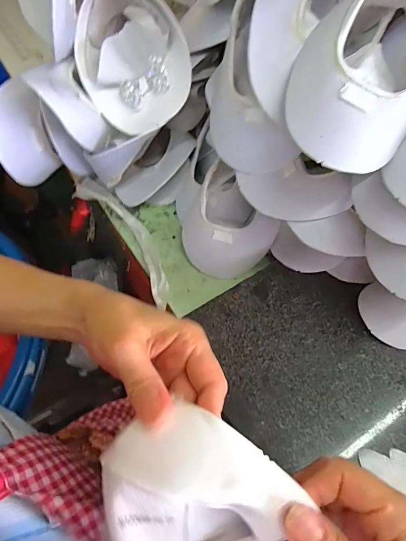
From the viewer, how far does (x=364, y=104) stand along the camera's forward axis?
0.256 meters

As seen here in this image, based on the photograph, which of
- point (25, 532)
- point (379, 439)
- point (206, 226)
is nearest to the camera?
point (25, 532)

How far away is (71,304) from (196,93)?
1.024 feet

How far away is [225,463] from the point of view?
17.9 cm

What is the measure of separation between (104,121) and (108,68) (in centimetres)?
5.4

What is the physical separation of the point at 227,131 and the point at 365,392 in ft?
0.946

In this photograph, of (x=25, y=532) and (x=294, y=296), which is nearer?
(x=25, y=532)

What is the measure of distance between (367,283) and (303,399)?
15.2 cm

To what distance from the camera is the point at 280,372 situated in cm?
34.7

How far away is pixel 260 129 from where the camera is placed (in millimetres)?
331

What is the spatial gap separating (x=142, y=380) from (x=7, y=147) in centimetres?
34.0

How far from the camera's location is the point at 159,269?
16.79 inches

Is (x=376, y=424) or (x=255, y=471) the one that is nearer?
(x=255, y=471)

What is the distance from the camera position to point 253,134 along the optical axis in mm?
336

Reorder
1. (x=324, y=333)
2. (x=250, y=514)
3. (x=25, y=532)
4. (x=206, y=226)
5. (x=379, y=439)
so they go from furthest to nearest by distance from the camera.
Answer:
(x=206, y=226)
(x=324, y=333)
(x=379, y=439)
(x=25, y=532)
(x=250, y=514)

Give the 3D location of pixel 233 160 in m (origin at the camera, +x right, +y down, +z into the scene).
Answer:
(0.031, -0.109, 0.360)

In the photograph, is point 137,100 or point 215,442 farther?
point 137,100

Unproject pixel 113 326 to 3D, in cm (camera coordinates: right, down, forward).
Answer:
(-5.6, 3.6, 22.6)

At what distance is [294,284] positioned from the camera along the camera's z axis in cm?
39.3

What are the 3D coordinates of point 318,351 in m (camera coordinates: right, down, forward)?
(0.119, 0.084, 0.356)

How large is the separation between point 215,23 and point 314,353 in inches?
14.28

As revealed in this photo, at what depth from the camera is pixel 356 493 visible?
0.177m

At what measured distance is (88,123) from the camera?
1.239 feet
